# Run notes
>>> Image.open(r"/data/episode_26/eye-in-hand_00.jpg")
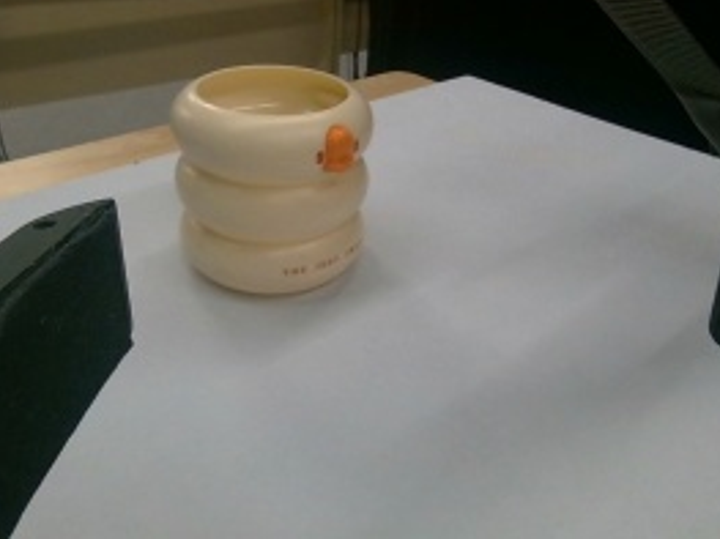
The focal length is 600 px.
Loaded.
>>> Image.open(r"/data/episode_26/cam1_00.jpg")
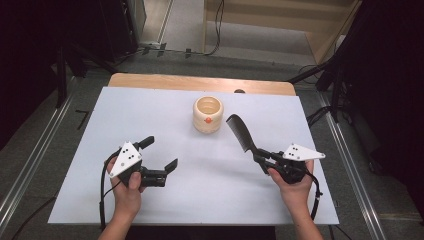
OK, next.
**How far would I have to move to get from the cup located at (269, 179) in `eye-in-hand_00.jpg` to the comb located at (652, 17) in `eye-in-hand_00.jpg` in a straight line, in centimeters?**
17.9

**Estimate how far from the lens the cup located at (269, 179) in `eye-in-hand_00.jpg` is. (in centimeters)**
27.5

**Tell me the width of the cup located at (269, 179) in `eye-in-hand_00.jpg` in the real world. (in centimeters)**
9.8

